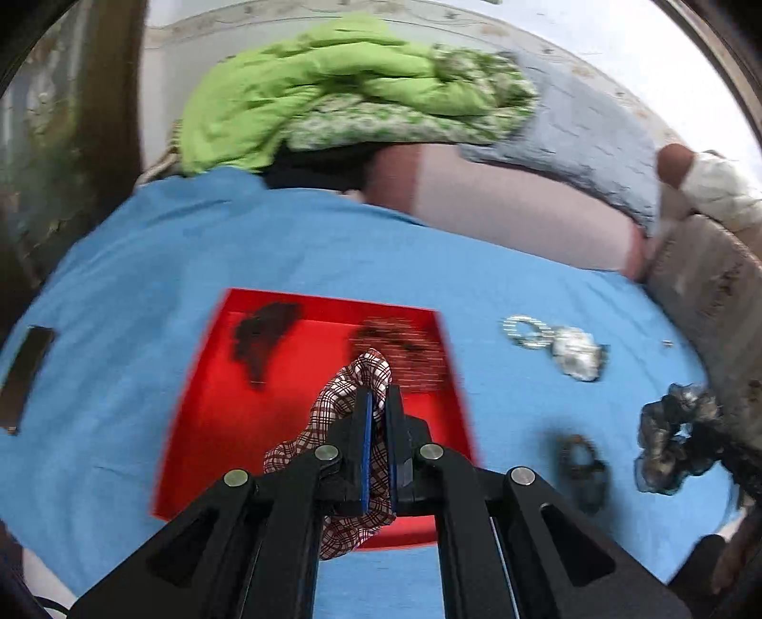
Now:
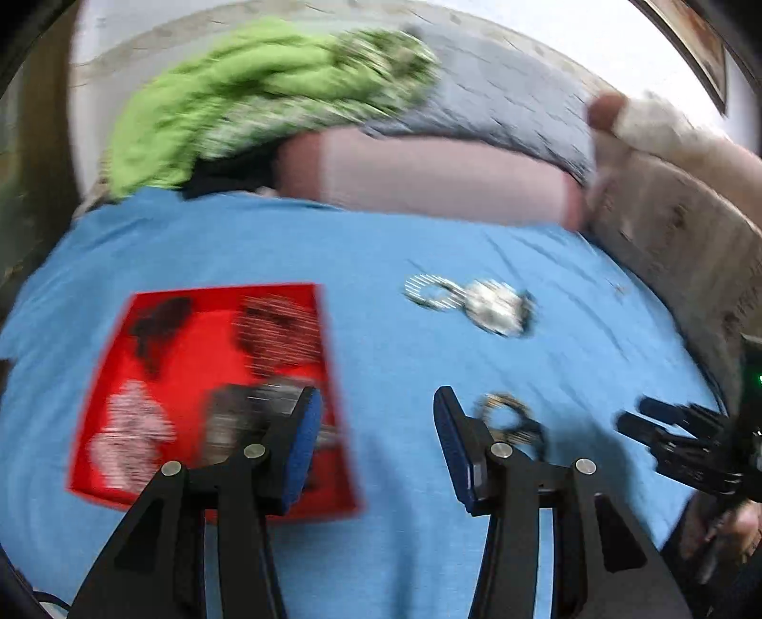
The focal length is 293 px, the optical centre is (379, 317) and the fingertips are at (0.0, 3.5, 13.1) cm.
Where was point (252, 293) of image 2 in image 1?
[375, 312]
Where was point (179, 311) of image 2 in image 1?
[287, 317]
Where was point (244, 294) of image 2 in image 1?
[366, 312]
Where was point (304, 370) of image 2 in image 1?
[428, 399]
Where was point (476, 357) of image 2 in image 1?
[560, 400]
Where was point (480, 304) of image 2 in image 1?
[566, 351]
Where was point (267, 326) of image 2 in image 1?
[392, 350]
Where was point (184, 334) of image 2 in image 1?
[293, 344]
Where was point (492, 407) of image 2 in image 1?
[572, 445]
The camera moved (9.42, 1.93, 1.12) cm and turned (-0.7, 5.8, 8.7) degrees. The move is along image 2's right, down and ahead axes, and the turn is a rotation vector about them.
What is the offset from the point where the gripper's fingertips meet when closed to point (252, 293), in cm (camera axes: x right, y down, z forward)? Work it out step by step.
Same point in image 1: (375, 312)
Lens distortion: too large to triangulate
Estimated depth ≈ 29.8 cm
Right of the camera ≈ -13.8 cm
Down from the camera ≈ -2.6 cm
From the fingertips = (right, down, depth) - fingertips = (-13.8, -2.6, 29.8) - (0.0, 3.5, 13.1) = (-13.8, -6.1, 16.7) cm
Between the fingers? no
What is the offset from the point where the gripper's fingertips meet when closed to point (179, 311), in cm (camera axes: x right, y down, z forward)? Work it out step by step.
Same point in image 1: (287, 317)
Lens distortion: too large to triangulate
Estimated depth ≈ 26.1 cm
Right of the camera ≈ -21.4 cm
Down from the camera ≈ -0.6 cm
From the fingertips = (right, down, depth) - fingertips = (-21.4, -0.6, 26.1) - (0.0, 3.5, 13.1) = (-21.4, -4.1, 13.0) cm
Between the fingers? no
